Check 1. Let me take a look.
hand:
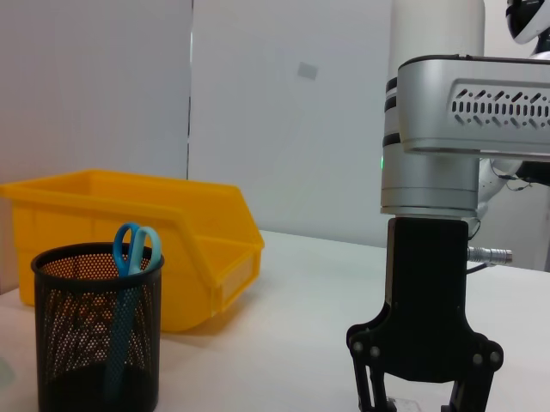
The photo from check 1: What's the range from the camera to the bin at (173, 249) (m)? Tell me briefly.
0.449 m, roughly.
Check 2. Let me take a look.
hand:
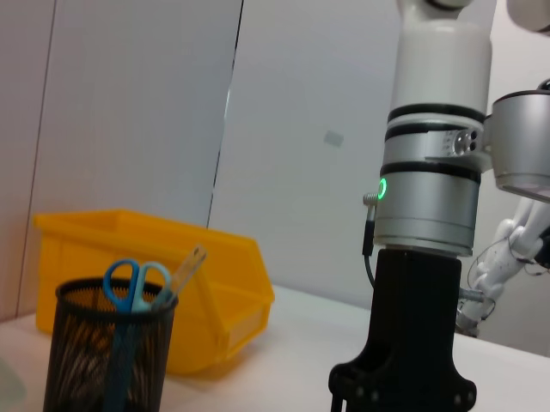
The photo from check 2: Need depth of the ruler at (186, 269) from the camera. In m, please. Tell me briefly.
About 0.371 m.
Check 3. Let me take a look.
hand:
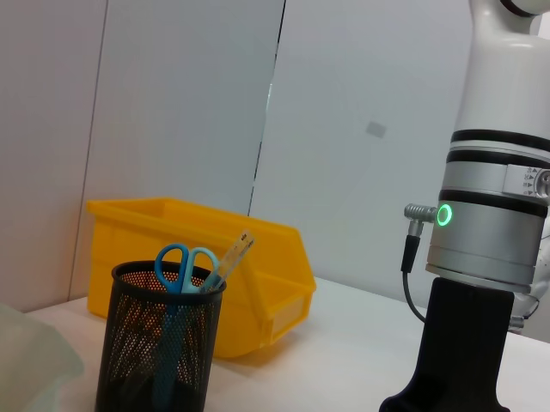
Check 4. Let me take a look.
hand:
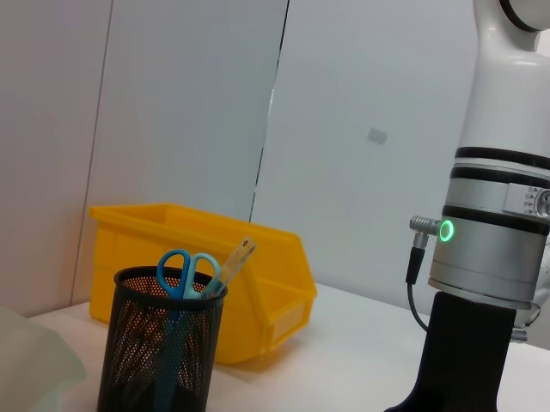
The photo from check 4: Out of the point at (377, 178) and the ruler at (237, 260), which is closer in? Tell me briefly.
The ruler at (237, 260) is closest.
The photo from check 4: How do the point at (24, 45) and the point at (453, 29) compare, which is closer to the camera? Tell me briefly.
the point at (24, 45)
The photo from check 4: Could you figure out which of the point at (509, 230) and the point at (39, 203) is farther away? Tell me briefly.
That would be the point at (39, 203).
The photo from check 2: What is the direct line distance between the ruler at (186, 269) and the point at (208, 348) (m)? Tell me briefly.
It comes to 0.127 m.
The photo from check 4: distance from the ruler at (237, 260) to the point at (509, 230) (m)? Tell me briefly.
Somewhere around 0.180 m.
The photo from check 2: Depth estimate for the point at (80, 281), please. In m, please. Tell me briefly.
Approximately 0.389 m.
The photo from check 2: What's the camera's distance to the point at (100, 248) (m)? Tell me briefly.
It's 0.494 m away.
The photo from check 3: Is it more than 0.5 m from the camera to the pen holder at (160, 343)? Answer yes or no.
no
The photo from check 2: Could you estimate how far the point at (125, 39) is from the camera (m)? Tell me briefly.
I'd estimate 0.641 m.
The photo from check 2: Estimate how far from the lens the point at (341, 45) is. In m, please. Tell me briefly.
Roughly 0.846 m.
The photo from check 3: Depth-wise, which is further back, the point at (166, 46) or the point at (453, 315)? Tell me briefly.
The point at (166, 46) is further away.
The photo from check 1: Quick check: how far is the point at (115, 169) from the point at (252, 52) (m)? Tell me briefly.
Straight line: 0.294 m.
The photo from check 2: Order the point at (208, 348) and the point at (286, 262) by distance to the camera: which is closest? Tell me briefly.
The nearer one is the point at (208, 348).
